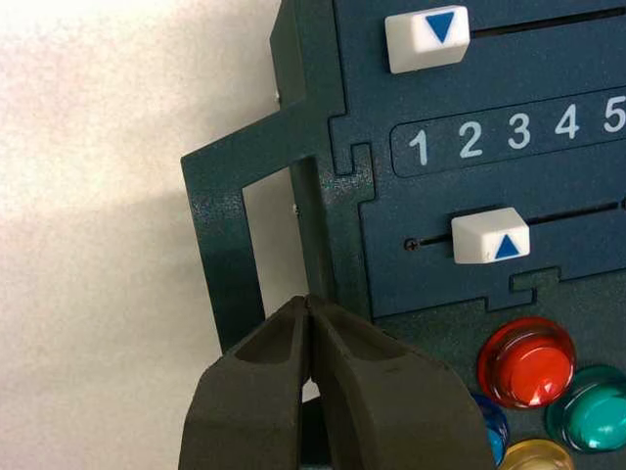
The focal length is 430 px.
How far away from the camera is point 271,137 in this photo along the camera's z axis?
0.114 meters

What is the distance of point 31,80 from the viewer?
166 mm

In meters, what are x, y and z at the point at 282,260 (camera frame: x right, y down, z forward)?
(-0.015, 0.012, 0.202)

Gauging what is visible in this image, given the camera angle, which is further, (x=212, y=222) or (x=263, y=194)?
(x=263, y=194)

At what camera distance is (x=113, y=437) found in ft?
0.705

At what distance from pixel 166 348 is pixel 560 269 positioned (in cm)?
17.1

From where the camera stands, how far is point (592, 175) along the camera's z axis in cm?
12.5

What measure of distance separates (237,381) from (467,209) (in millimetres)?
80

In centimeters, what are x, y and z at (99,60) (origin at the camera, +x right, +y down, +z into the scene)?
(-8.8, -7.2, 16.8)

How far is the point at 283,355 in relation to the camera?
91mm

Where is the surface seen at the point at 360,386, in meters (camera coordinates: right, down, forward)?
(0.009, 0.028, 0.080)

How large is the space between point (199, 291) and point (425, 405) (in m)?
0.147

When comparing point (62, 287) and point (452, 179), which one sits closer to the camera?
point (452, 179)

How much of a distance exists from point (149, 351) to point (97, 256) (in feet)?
0.177

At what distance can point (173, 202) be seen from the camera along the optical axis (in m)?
0.188

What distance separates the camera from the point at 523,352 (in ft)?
0.414

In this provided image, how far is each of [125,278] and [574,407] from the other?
0.594 feet

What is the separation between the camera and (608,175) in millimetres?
126

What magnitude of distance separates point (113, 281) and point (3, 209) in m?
0.057

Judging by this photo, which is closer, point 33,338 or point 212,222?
point 212,222

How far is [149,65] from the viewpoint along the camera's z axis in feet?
0.563
